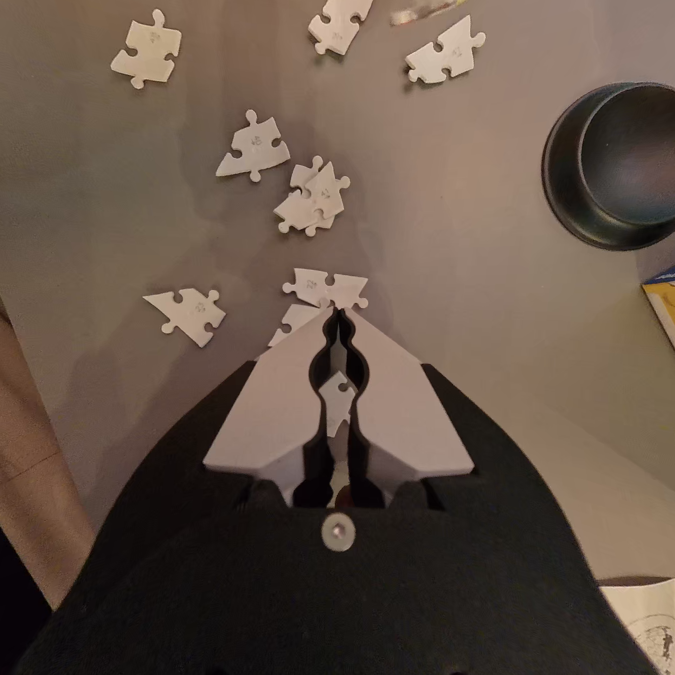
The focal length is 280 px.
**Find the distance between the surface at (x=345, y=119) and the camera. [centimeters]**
Around 15.7 cm

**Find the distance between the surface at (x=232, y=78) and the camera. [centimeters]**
Around 15.5 cm

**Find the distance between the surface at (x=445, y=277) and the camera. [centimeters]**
Around 16.2 cm

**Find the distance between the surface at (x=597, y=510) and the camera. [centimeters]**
Around 16.7 cm

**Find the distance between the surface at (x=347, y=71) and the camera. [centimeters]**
Around 15.6 cm

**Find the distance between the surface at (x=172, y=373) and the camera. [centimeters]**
Around 16.0 cm

